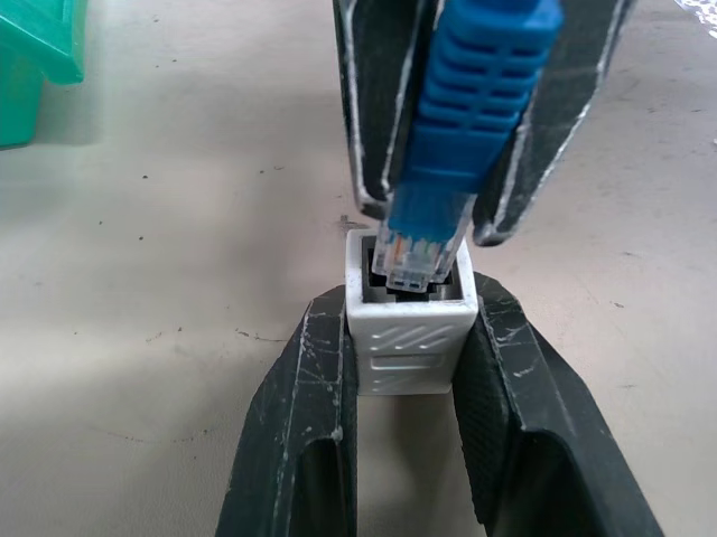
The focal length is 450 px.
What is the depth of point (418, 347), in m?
0.078
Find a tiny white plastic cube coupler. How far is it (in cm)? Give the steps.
Location: (410, 342)
Edge pixels: (345, 311), (477, 311)
Size in pixels = 477 - 345 = 132 px
Actual size ≈ 2.1 cm
Distance from the camera = focal length * actual size / size in pixels = 450 * 2.1 / 132 = 7.2 cm
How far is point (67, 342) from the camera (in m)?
0.099
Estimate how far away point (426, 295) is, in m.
0.078
